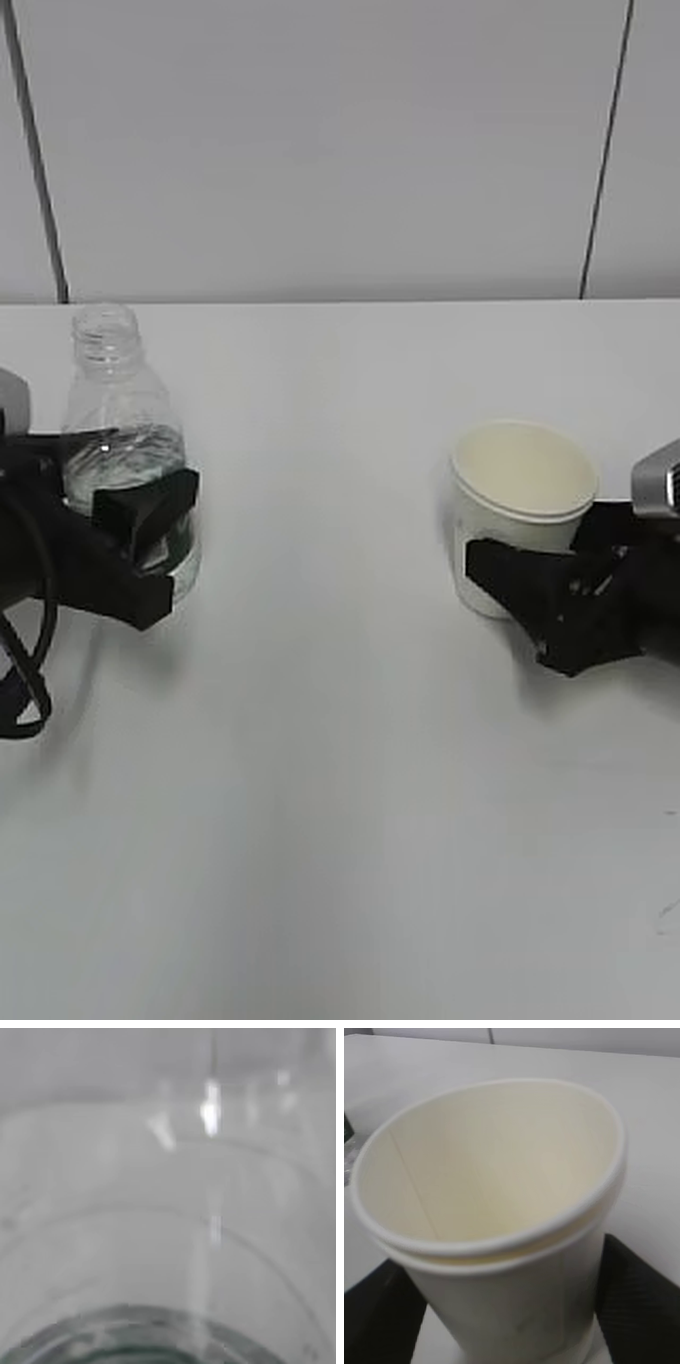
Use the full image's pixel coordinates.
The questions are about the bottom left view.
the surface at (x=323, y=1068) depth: 18.1 inches
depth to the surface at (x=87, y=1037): 17.2 inches
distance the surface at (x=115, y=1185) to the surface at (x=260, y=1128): 3.8 inches
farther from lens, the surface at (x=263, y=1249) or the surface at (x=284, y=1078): the surface at (x=284, y=1078)
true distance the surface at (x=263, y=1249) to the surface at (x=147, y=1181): 2.6 inches
